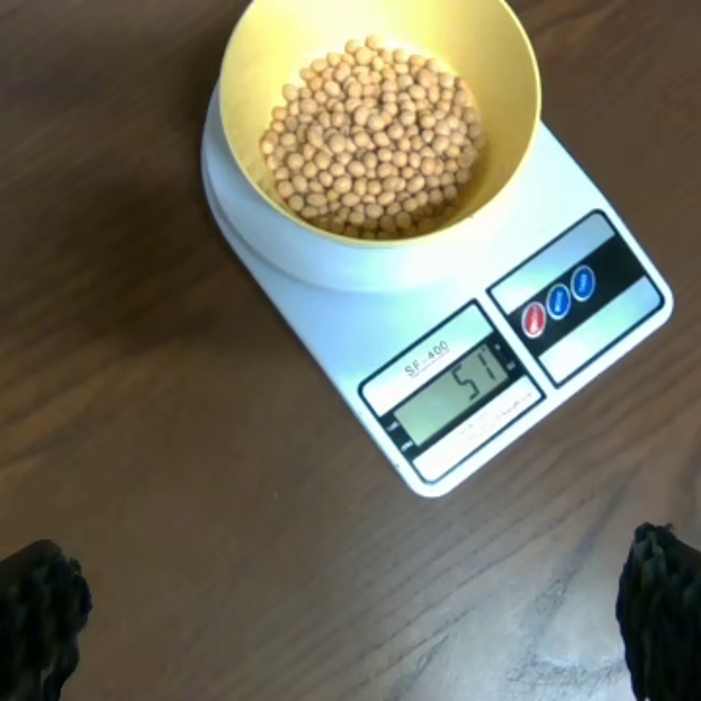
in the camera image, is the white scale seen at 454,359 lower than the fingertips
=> no
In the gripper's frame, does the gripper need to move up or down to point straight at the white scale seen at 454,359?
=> down
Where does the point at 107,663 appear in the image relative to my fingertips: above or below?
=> below
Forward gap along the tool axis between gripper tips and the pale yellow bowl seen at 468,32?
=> 23 cm
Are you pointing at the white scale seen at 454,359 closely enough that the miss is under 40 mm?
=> no
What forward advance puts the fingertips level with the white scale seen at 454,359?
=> 18 cm
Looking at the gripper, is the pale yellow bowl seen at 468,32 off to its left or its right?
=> right
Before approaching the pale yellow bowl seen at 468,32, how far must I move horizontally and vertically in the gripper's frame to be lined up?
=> right 5 cm, up 8 cm
